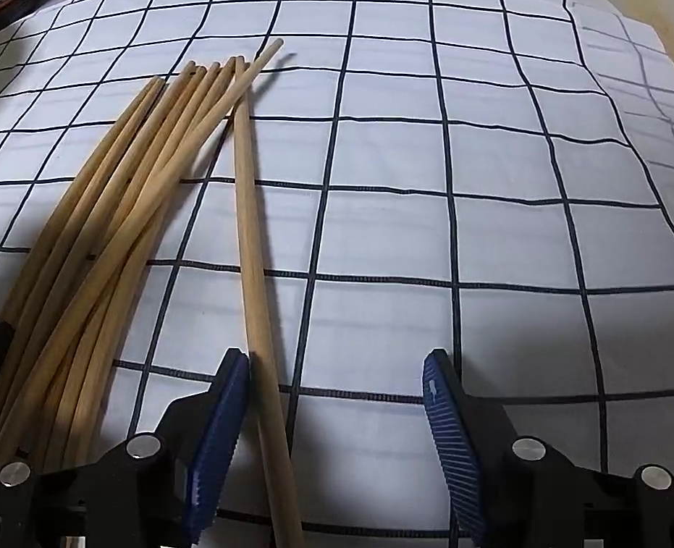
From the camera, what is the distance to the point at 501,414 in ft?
0.29

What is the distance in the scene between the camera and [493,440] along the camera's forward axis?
3.14 inches

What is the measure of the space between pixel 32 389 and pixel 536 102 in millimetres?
239

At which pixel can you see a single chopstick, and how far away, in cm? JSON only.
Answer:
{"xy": [263, 318], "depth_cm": 13.5}

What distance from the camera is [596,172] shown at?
16.3cm

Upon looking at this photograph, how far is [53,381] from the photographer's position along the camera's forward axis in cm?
12.0

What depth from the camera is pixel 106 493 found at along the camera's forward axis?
0.06 metres

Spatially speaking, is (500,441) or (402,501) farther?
(402,501)

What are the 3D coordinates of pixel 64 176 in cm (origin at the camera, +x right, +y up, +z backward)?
(-12.5, 4.4, -17.4)

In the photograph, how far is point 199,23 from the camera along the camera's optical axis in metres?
0.24

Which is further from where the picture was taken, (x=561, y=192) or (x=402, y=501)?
(x=561, y=192)

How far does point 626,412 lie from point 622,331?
2.8 centimetres

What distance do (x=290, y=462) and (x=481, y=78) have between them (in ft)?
0.63

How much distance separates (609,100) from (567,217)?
0.09 m

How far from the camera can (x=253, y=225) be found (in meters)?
0.15

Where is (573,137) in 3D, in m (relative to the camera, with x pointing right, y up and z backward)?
(0.107, 0.061, -0.175)

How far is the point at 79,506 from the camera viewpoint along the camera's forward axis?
0.06m

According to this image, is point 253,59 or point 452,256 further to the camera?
point 253,59
